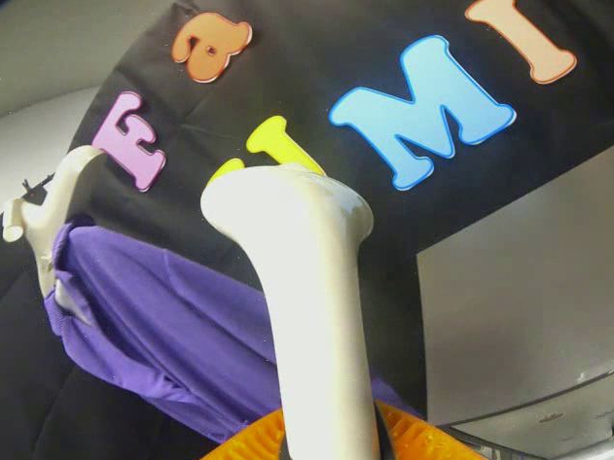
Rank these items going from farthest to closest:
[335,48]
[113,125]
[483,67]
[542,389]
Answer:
[113,125], [335,48], [483,67], [542,389]

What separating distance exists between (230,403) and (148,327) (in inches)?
5.67

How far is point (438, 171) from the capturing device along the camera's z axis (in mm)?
706

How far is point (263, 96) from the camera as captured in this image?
73.9 centimetres

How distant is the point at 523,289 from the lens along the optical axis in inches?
11.38

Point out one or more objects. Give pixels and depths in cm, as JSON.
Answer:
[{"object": "steamer", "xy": [311, 316], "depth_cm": 10.8}]

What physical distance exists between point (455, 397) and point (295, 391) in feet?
0.824

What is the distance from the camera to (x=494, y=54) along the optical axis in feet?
1.722

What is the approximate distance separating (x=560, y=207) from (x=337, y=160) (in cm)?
53.5

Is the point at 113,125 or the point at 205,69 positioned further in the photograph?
the point at 113,125

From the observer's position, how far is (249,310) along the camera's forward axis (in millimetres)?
308

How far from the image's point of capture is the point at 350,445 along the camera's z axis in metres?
0.080

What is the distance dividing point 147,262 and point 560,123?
34.05 inches

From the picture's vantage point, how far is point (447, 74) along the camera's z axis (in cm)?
59.1

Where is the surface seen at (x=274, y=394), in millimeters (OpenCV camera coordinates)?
(-41, 214, 319)

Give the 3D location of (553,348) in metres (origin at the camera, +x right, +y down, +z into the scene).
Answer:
(0.227, 0.119, 0.210)

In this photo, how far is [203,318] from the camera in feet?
0.990

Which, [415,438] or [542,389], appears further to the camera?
[542,389]
